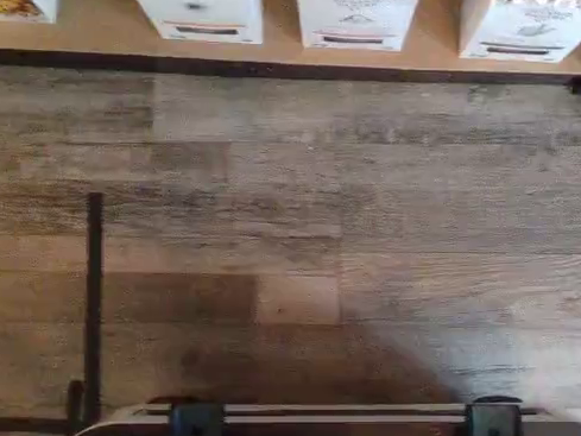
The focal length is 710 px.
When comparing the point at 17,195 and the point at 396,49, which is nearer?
the point at 396,49

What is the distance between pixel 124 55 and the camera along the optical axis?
889mm

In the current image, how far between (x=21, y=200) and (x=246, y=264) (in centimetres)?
29.9

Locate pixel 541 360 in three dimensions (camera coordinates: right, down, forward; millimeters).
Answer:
(320, 182, 898)

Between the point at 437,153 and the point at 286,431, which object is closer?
the point at 286,431

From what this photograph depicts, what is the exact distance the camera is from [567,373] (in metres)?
0.896

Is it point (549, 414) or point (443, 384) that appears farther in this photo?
point (443, 384)

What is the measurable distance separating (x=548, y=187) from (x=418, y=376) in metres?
0.297

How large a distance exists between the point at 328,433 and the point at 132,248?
1.460 ft

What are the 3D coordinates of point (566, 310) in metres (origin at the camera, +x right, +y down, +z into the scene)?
(0.354, 0.119, 0.903)

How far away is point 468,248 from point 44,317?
1.804 feet

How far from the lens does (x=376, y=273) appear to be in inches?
36.08

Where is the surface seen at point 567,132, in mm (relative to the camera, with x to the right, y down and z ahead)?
(362, -112, 925)

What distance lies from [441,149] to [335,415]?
44.4cm

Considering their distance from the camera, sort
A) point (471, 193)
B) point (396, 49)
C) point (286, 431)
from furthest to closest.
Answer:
1. point (471, 193)
2. point (396, 49)
3. point (286, 431)

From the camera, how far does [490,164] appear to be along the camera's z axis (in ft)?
3.033

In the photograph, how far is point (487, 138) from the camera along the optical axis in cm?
92.8

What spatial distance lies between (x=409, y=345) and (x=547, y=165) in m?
0.295

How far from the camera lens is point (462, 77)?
923 millimetres

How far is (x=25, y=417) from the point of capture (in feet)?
3.023

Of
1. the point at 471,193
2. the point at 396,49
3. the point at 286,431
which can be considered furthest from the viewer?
the point at 471,193

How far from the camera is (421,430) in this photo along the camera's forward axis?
578 mm

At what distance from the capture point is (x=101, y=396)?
0.919 m
